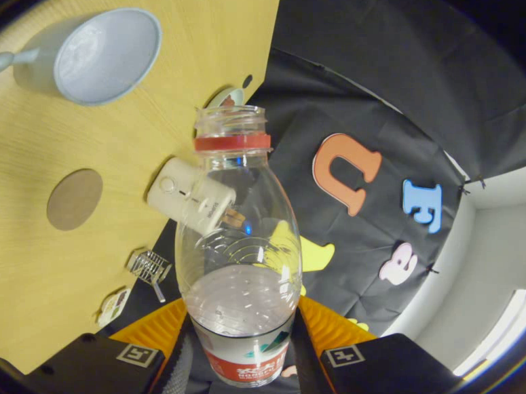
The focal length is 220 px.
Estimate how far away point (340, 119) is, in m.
0.856
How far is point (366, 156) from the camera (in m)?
0.890
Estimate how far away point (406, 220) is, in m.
0.949
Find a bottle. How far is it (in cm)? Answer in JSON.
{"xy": [238, 237], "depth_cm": 9.1}
